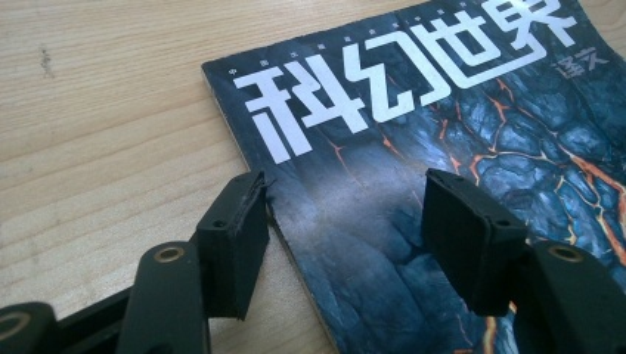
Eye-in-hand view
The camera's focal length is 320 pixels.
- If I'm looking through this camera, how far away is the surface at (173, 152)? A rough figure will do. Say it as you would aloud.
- One hundred seventeen millimetres
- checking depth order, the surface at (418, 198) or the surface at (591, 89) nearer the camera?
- The surface at (418, 198)
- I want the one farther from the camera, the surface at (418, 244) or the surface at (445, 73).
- The surface at (445, 73)
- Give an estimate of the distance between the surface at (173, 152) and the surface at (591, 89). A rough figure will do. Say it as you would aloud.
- One hundred eighty-three millimetres
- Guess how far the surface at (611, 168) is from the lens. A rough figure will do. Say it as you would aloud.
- One hundred twenty-seven millimetres
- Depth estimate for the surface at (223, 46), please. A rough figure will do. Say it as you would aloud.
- One hundred forty-one millimetres
